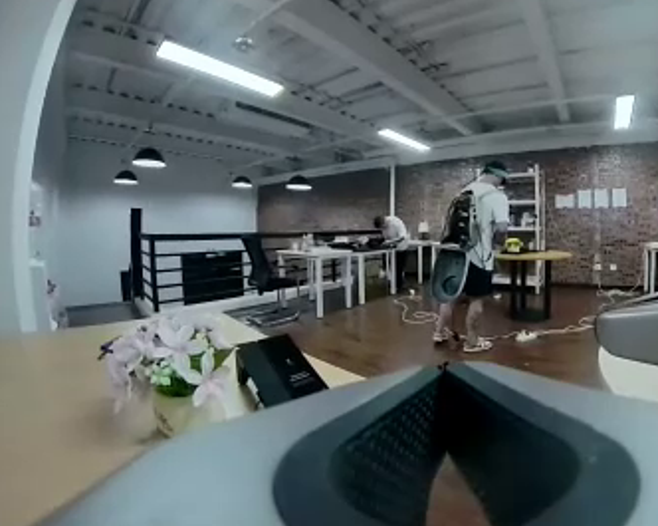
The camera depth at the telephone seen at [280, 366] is 0.59 meters.
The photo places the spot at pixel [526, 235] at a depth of 3.86 meters.
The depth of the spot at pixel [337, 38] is 2.09 meters.
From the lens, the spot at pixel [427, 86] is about 3.04 meters away.
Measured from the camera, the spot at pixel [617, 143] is 2.79 meters away.
